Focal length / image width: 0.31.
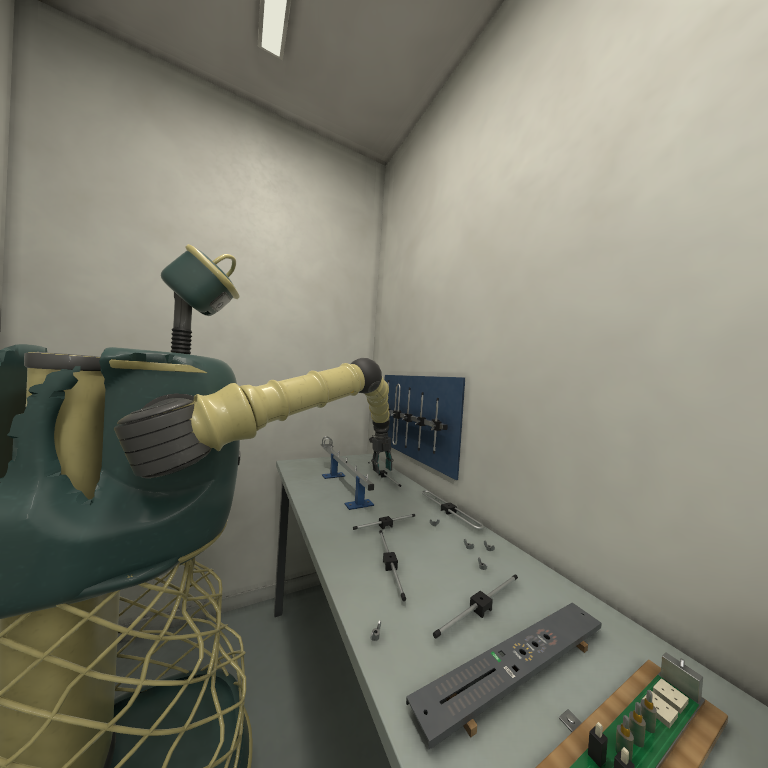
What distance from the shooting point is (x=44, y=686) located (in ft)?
1.747

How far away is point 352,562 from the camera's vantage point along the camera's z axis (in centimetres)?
70.4

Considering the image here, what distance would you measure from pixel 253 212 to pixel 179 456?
4.733 feet

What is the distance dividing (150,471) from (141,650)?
146.1 cm

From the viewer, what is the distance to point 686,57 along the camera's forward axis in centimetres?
56.2

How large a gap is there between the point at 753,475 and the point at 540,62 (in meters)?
1.219

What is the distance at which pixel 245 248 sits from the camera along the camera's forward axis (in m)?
1.444

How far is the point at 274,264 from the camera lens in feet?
4.960

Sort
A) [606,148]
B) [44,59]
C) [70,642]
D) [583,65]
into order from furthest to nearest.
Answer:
[44,59], [583,65], [606,148], [70,642]

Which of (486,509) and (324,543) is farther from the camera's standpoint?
(486,509)

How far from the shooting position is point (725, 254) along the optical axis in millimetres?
503

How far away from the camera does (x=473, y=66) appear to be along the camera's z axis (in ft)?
3.652

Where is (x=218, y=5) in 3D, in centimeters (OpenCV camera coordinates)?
(-63.4, -145.0, 105.5)

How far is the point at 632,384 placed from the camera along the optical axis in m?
0.613

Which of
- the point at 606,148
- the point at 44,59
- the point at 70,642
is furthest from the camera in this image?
the point at 44,59

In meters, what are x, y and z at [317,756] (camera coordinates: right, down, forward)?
(-0.226, 1.264, 0.934)

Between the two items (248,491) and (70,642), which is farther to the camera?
(248,491)

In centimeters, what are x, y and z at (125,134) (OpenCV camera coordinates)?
(-113.5, -109.5, 120.9)

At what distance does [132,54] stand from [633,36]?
1887 millimetres

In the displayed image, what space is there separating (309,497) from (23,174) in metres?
1.686

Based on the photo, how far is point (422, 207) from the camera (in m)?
1.388

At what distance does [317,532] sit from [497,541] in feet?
1.800

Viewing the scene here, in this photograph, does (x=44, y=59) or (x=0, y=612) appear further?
(x=44, y=59)
